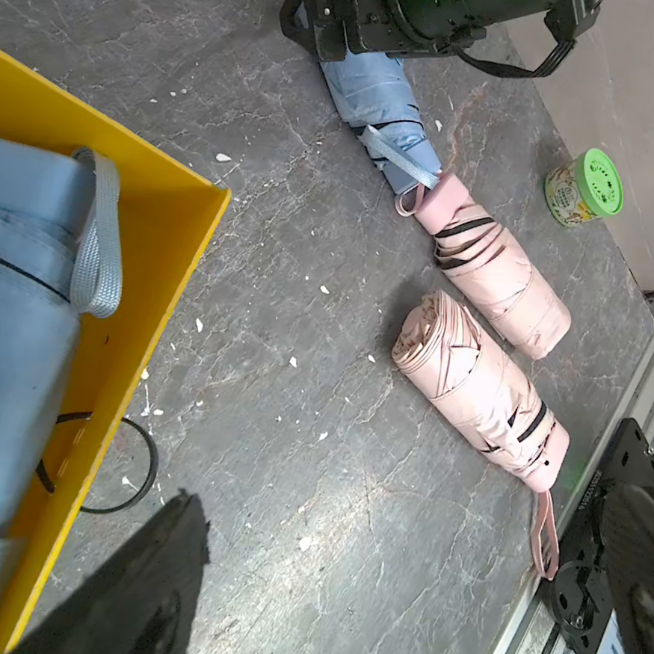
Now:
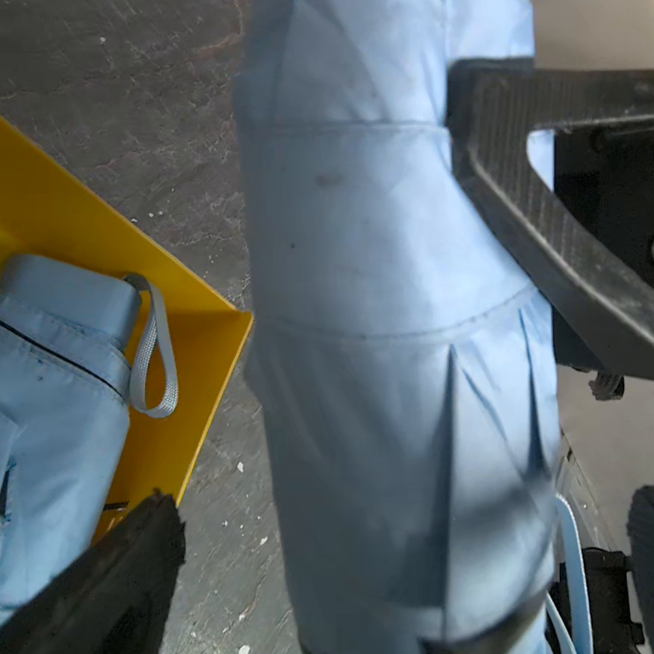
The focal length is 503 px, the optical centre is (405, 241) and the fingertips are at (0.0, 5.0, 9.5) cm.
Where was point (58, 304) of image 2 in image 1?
out of view
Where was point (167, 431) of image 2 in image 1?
[134, 332]
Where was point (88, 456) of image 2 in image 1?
[12, 364]
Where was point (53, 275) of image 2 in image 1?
out of view
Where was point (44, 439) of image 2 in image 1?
out of view
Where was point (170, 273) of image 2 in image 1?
[121, 145]
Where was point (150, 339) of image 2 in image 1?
[95, 224]
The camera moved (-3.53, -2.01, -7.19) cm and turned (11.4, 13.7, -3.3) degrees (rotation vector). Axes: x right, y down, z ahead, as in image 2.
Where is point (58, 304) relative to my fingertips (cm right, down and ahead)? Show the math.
Match in image 1: out of view, so can't triangulate
Depth ≈ 19.7 cm
Right of the camera ≈ -13.6 cm
Down from the camera ≈ 2.3 cm
From the fingertips = (right, down, depth) - fingertips = (-13.6, 2.3, 19.7) - (0.0, 5.0, 9.5) = (-13.6, -2.7, 10.2) cm
Would the fingertips close on that exact spot? no
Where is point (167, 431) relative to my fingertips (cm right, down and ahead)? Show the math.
Match in image 1: (134, 332)
Lens distortion: small
Corrected for the turn = (134, 332) rotated by (-11.4, -13.7, 3.3) degrees = (-84, 446)
Disparity in x = -84 - 167 = -251 px
Pixels from centre = -84 - 405 = -489 px
Depth = (focal length * move right - pixels from centre * move ahead) / disparity = (503 * (-3.53) - (-489) * (-7.19)) / (-251) = (-1775.59 - 3515.91) / (-251) = -5291.5 / (-251) = 21.1 cm
Right of the camera ≈ -10.0 cm
Down from the camera ≈ 7.5 cm
From the fingertips = (right, down, depth) - fingertips = (-10.0, 7.5, 21.1) - (0.0, 5.0, 9.5) = (-10.0, 2.5, 11.6) cm
Would the fingertips close on that exact spot? no
